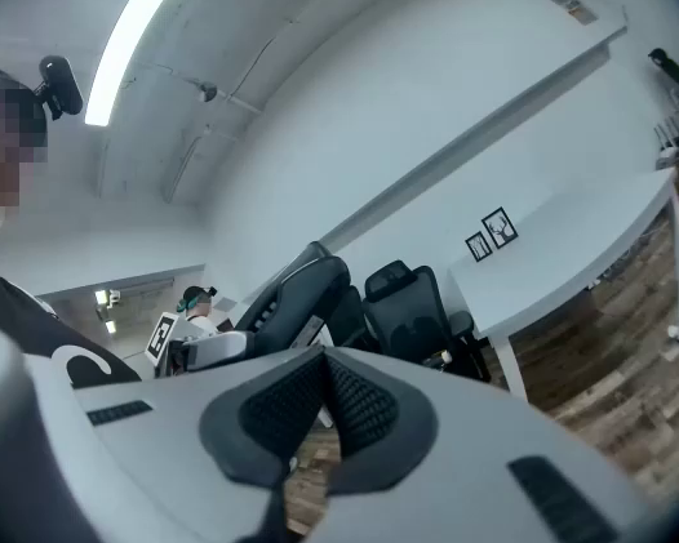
- How much deeper does the spot at (380, 145) sit in the image than the spot at (289, 332) in inches? Tell me briefly.
- by 40.0 in
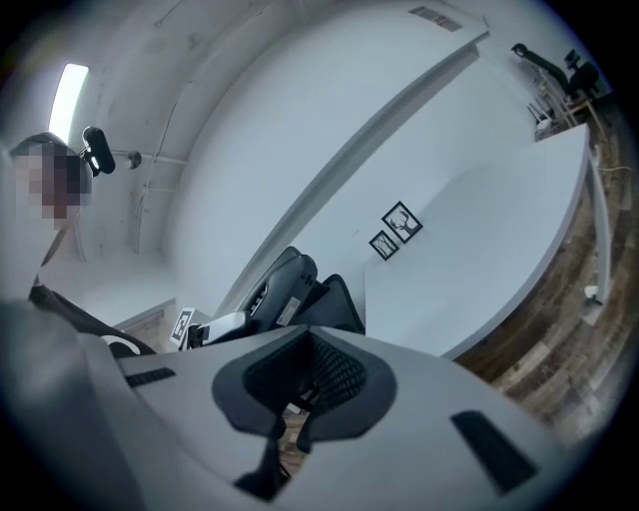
- How much deeper does the spot at (321, 231) sit in the image than the spot at (369, 274) in inches? Tell me briefly.
- by 13.4 in
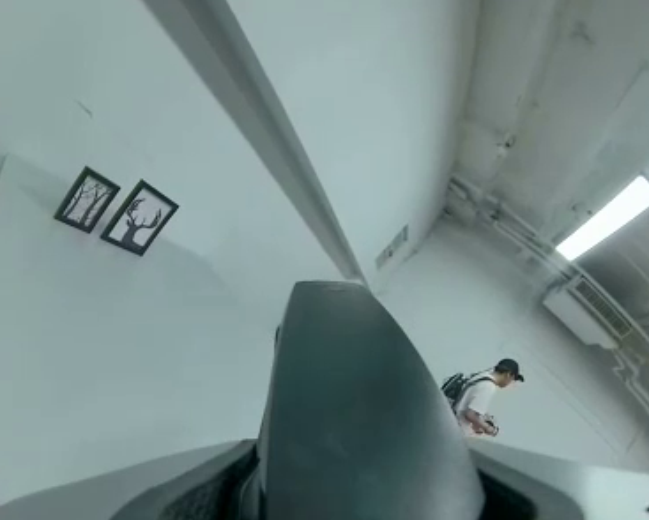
- How much deeper does the spot at (465, 260) sit in the image than the spot at (497, 190) in inches? Tell me briefly.
- by 27.7 in
